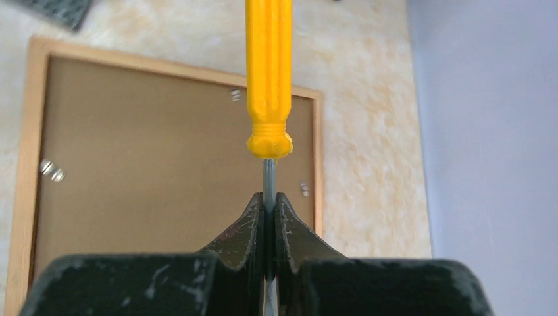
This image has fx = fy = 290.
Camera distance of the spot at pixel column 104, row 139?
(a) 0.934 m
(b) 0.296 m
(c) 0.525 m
(b)
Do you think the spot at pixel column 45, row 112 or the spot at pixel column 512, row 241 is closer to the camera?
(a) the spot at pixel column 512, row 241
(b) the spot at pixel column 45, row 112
(b)
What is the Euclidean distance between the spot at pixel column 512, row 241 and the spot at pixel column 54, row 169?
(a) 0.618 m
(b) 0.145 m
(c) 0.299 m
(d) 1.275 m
(a)
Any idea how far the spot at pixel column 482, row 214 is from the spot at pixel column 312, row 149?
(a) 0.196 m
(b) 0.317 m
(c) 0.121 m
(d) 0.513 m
(b)
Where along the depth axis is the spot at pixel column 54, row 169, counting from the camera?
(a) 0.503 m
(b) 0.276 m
(b)
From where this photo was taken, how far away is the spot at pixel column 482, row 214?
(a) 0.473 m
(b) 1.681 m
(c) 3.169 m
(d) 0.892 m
(a)
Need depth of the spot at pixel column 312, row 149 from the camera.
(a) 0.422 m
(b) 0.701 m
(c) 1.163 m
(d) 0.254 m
(a)
